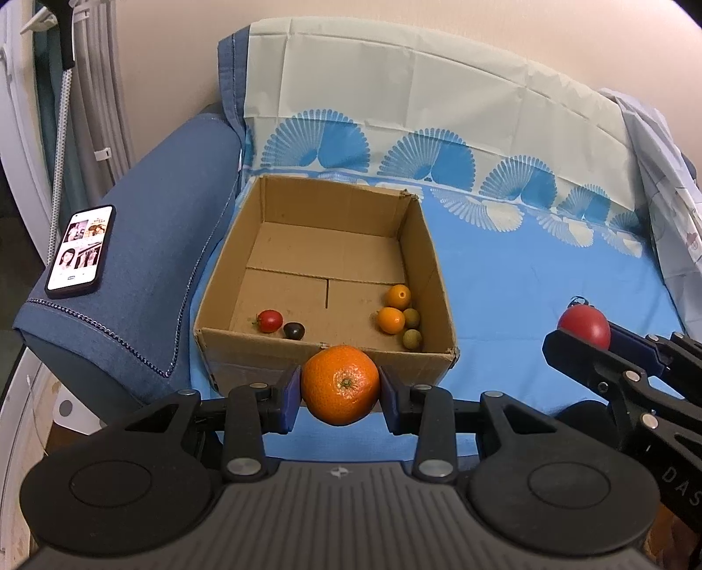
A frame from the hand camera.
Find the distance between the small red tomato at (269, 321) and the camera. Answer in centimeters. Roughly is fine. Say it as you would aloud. Forty-two centimetres.
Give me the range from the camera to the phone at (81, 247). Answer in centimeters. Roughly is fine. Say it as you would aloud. Thirty-one centimetres.
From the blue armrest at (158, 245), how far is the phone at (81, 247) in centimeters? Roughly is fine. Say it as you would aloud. Eleven centimetres.
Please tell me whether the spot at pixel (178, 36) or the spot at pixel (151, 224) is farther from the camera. The spot at pixel (178, 36).
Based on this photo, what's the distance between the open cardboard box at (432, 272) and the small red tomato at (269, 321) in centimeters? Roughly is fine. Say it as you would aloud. Twenty-three centimetres.
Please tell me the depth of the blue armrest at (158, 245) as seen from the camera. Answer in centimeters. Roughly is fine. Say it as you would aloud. Thirty-nine centimetres.
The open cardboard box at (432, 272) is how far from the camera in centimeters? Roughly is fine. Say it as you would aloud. Forty-four centimetres.
